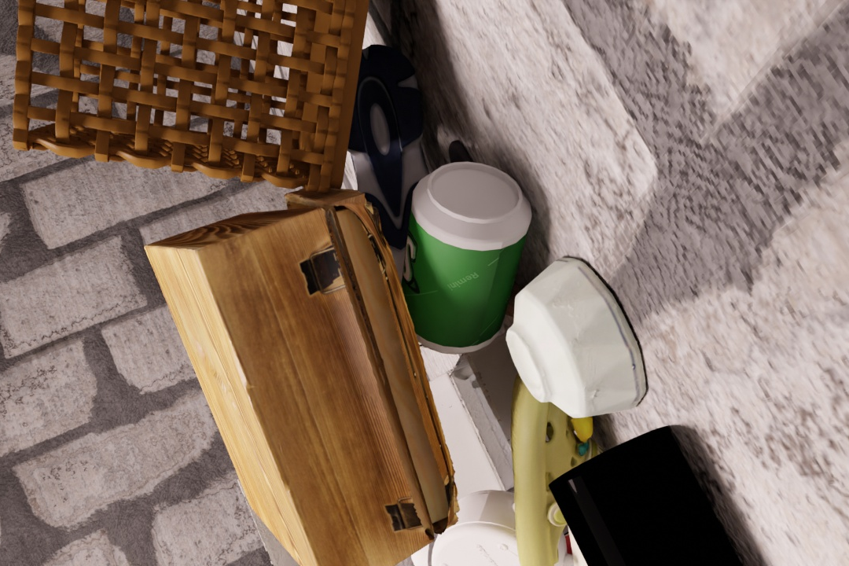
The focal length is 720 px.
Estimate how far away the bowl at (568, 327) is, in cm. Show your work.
Edge pixels: (552, 262), (626, 410)
True span across the line of sight ≈ 11.6 cm
Apparent span = √((626 − 552)² + (410 − 262)²) = 165 px
Depth = focal length × true span ÷ apparent span = 720 × 11.6 ÷ 165 = 50.6 cm
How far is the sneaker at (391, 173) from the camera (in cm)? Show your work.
Edge pixels: (370, 45), (404, 273)
True span across the line of sight ≈ 23.8 cm
Apparent span = √((404 − 370)² + (273 − 45)²) = 231 px
Depth = focal length × true span ÷ apparent span = 720 × 23.8 ÷ 231 = 74.2 cm
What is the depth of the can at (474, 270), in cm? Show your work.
Edge pixels: (478, 163), (450, 354)
True span across the line of sight ≈ 14.9 cm
Apparent span = √((478 − 450)² + (354 − 163)²) = 193 px
Depth = focal length × true span ÷ apparent span = 720 × 14.9 ÷ 193 = 55.6 cm
